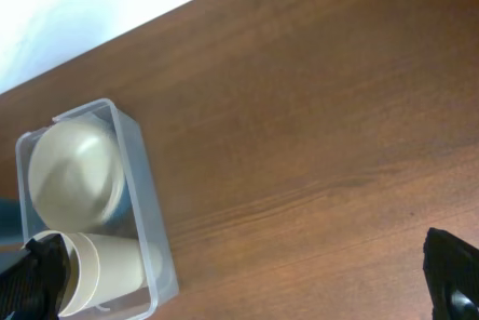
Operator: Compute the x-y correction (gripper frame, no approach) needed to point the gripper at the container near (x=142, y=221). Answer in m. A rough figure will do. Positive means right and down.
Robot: (-0.13, 0.25)
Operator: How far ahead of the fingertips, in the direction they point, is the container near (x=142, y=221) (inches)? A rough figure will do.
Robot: 12
